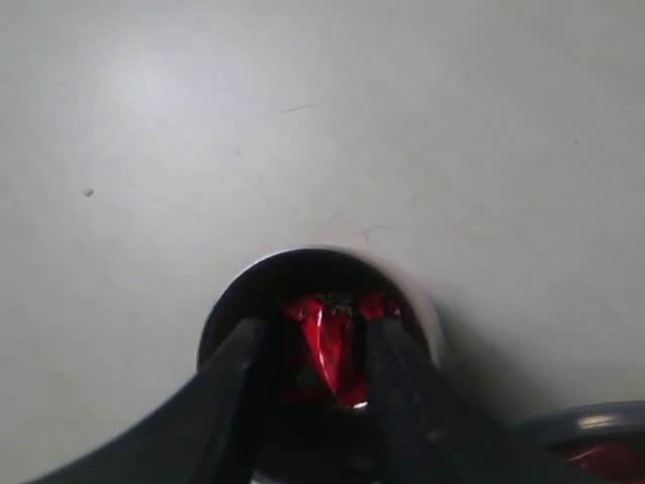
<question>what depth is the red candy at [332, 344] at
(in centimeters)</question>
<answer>16 centimeters</answer>
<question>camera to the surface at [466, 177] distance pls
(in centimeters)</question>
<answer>21 centimeters</answer>
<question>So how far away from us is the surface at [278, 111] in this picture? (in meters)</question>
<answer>0.24 meters</answer>
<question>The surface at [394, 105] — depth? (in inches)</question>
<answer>9 inches</answer>
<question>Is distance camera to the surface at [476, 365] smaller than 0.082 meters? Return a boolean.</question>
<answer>false</answer>
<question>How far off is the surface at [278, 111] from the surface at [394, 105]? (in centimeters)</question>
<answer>6 centimeters</answer>
